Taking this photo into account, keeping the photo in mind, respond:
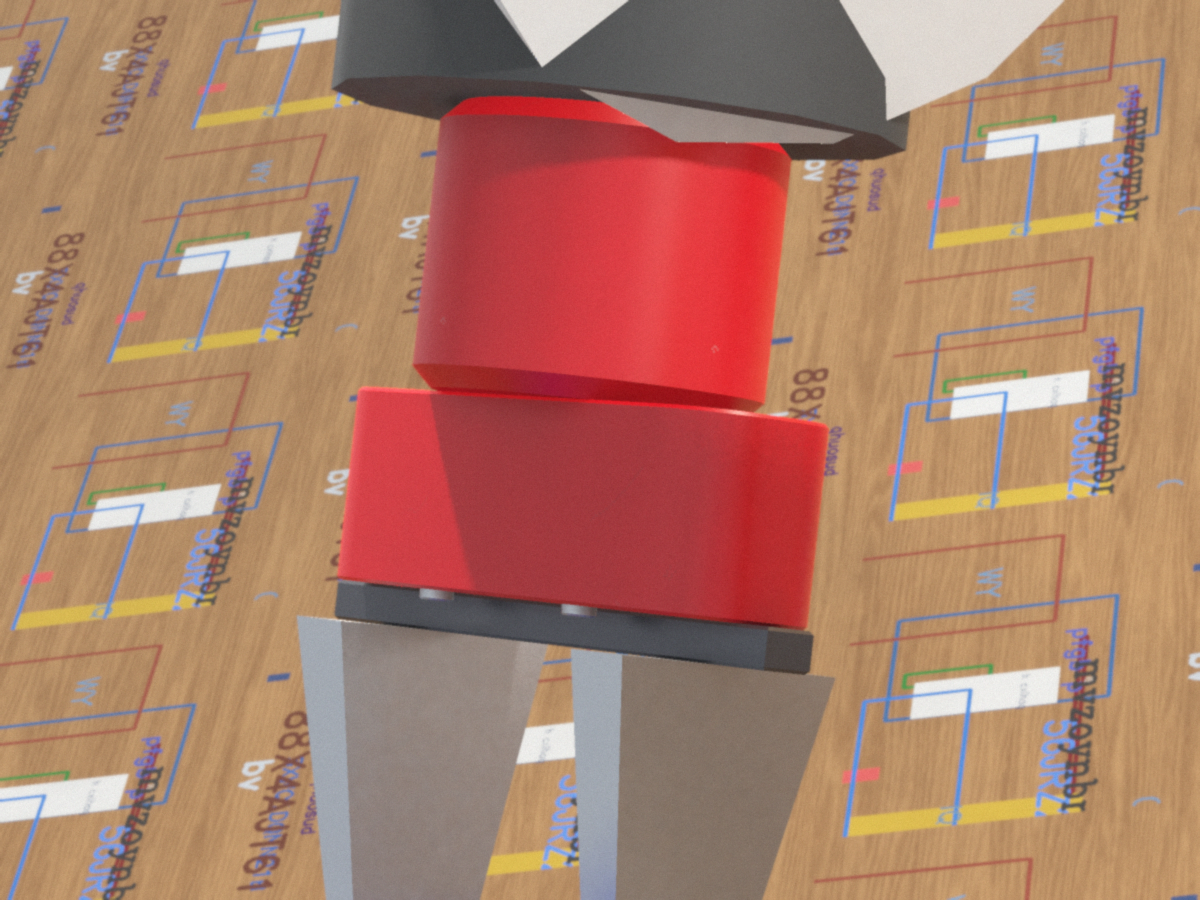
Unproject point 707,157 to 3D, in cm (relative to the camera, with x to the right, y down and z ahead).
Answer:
(1.5, -4.1, 69.7)

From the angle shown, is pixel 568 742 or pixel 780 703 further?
pixel 568 742

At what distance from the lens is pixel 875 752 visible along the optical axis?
2.709m

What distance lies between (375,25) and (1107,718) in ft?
6.614

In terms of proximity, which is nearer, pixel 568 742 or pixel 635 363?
pixel 635 363

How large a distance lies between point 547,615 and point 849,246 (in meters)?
2.411

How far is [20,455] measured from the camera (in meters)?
3.170

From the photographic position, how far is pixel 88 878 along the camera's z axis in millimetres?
2801

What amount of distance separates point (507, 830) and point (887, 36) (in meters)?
2.061

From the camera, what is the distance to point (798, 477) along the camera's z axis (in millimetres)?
685

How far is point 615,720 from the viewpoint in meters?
0.677

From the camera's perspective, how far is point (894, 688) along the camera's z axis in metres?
2.749

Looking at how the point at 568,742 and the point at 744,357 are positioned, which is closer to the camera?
the point at 744,357

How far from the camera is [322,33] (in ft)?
11.499

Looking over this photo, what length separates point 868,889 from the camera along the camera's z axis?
2620mm

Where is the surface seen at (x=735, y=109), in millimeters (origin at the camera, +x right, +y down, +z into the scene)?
(19, -47, 687)

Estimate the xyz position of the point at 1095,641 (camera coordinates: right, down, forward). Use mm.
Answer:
(272, 105, 2737)

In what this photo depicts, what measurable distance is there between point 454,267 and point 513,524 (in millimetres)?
37

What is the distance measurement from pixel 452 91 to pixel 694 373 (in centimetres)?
5.3

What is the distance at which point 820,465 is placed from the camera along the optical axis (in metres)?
0.689

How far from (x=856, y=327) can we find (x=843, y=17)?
2.352 m
